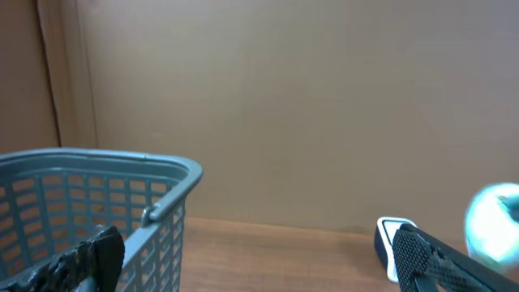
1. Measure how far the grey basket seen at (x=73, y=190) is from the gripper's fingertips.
Something like 0.437 m.
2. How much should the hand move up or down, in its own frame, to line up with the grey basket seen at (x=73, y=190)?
The gripper should go 0.172 m down.
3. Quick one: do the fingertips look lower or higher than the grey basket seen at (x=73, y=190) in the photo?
The fingertips are lower in the photo.
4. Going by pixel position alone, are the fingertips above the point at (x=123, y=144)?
No.
